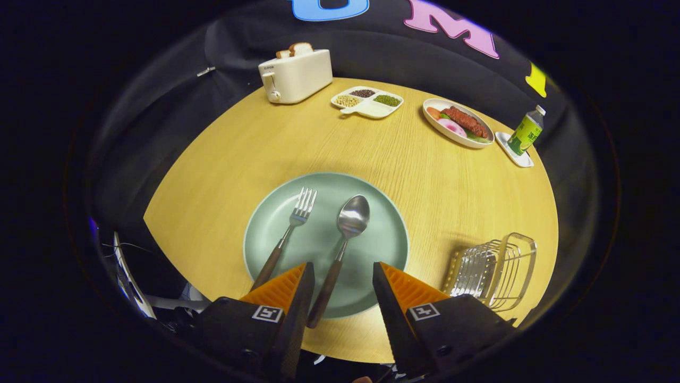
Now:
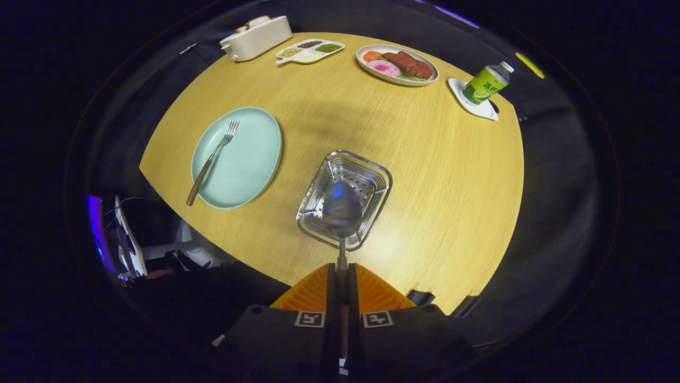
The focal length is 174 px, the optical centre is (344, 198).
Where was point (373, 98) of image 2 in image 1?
[459, 165]
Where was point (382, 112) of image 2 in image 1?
[472, 180]
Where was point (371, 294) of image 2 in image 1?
on the gripper
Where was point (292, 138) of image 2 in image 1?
[404, 216]
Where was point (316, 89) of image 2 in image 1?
[404, 154]
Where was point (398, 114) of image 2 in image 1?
[483, 180]
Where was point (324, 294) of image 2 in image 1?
on the gripper
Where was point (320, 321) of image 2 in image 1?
on the gripper
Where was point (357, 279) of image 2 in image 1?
on the gripper
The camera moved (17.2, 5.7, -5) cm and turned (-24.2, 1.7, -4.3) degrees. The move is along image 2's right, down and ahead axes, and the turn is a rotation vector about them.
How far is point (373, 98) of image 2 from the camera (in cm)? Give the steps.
Same point in image 1: (459, 165)
Lens distortion: too large to triangulate
Depth ≈ 28.8 cm
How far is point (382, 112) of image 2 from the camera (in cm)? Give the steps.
Same point in image 1: (472, 180)
Lens distortion: too large to triangulate
Depth ≈ 28.5 cm
